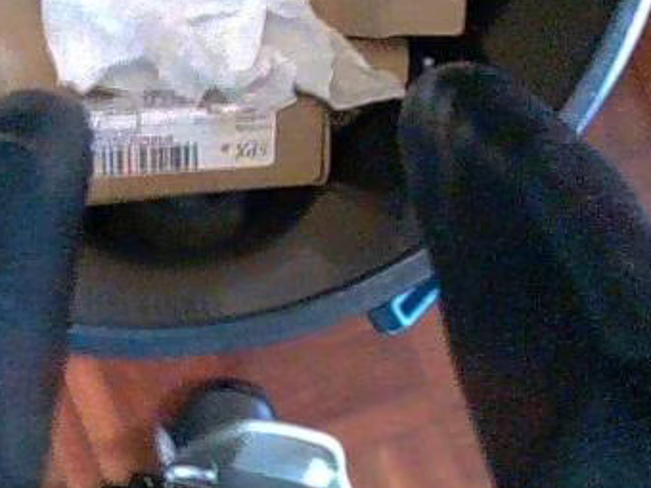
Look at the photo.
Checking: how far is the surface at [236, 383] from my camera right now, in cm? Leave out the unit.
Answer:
57.1
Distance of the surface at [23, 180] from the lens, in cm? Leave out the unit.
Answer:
6.8
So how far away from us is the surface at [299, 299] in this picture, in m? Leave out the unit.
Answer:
0.225
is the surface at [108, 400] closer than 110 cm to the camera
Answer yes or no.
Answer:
yes
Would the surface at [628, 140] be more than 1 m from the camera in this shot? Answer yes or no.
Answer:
no
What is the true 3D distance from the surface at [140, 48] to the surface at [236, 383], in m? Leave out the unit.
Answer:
0.311
